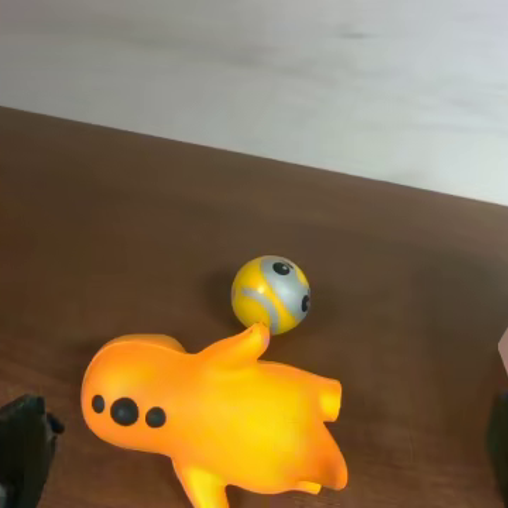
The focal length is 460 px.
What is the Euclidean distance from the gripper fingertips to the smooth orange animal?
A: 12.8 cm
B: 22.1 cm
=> A
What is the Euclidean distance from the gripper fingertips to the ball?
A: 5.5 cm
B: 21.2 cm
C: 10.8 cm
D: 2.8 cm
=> B
